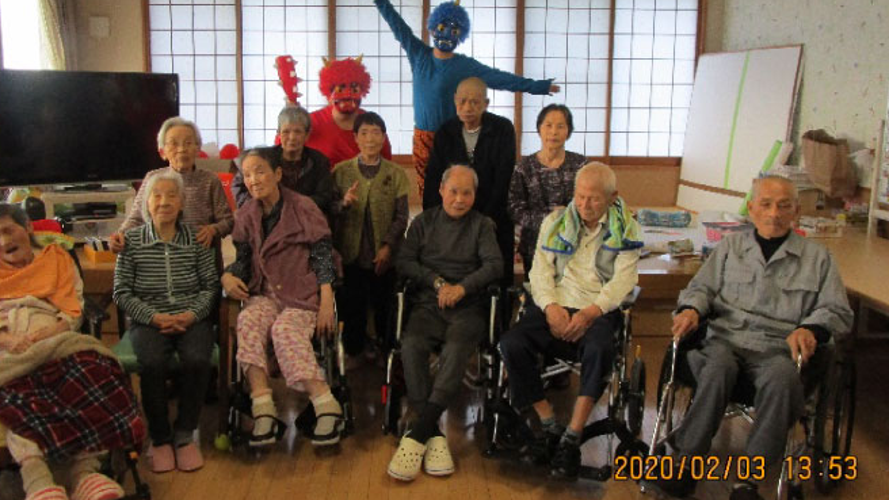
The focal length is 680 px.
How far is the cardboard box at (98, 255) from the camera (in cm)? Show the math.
Edge pixels: (82, 252), (115, 260)
Real size: about 15.1 cm
Size in the image = sqrt((115 - 82)^2 + (260 - 252)^2) = 34 px
Depth = focal length * real size / size in the image = 680 * 15.1 / 34 = 302.0 cm
